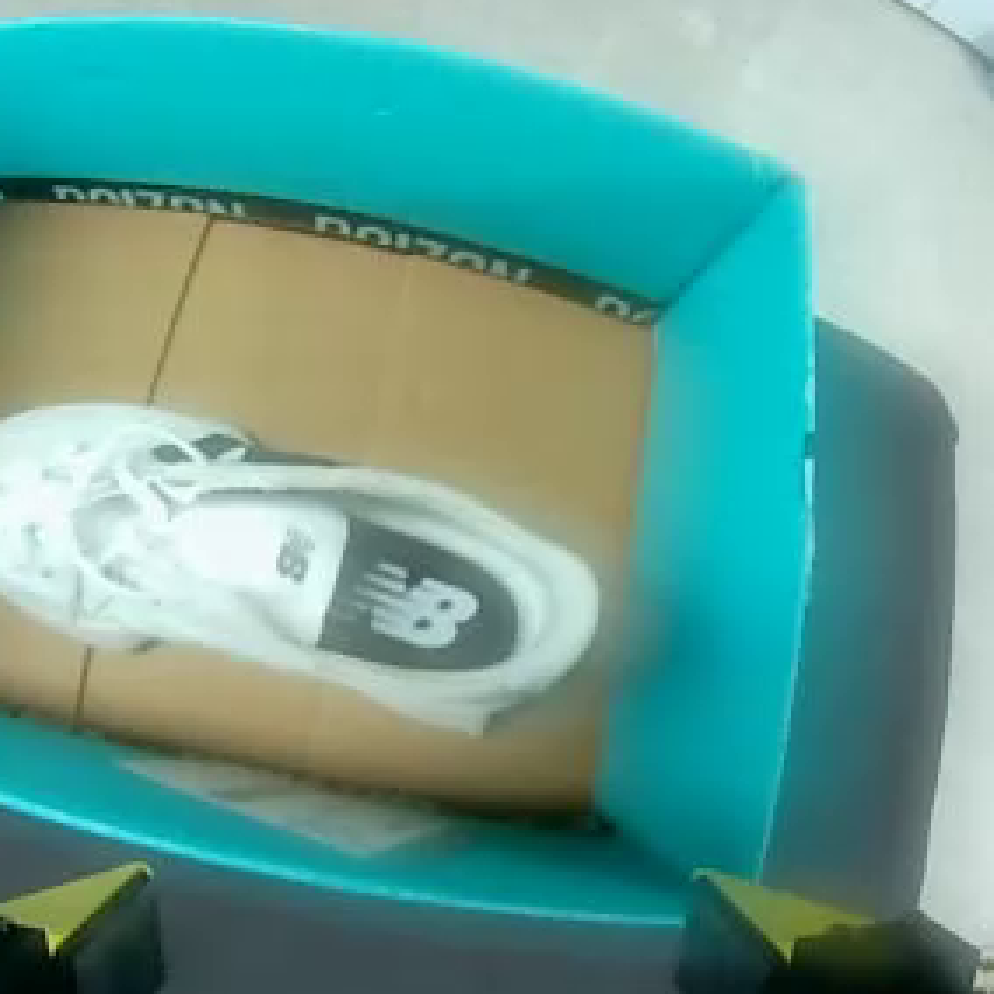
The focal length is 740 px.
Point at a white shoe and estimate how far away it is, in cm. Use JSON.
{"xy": [131, 526], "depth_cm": 25.6}
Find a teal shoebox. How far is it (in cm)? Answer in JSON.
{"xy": [467, 152], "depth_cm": 27.2}
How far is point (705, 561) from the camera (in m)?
0.293
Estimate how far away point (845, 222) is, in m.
0.416
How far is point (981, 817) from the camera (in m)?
0.398
